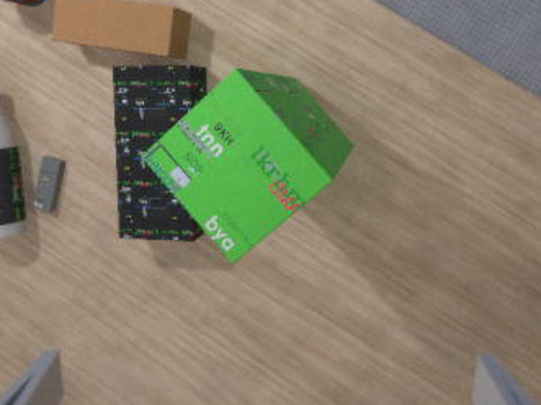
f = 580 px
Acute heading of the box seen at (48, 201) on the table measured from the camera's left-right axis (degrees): 75°
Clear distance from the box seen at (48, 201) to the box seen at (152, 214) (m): 0.09 m
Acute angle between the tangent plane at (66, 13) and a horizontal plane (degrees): 0°
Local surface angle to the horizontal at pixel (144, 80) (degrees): 0°
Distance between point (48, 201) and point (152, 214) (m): 0.16 m
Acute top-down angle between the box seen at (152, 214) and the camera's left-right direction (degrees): 90°
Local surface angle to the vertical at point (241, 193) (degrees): 90°
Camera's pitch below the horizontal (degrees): 74°
